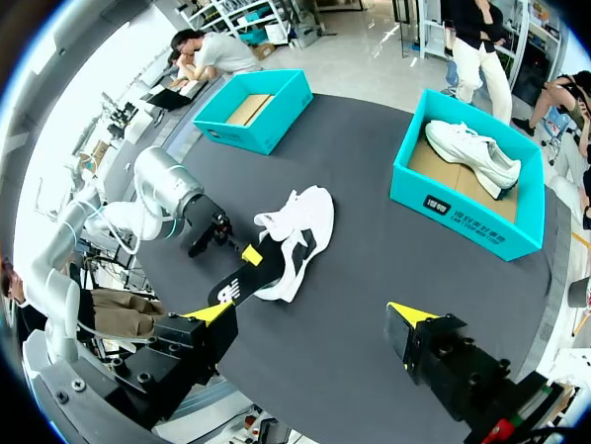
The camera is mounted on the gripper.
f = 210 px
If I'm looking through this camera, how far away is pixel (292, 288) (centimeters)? 44.2
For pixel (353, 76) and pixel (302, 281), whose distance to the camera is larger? pixel (353, 76)
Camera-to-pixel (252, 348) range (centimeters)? 46.2
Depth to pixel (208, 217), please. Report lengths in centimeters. 36.7
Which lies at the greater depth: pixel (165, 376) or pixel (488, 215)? pixel (488, 215)
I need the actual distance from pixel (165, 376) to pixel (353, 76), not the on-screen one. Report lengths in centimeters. 246.8
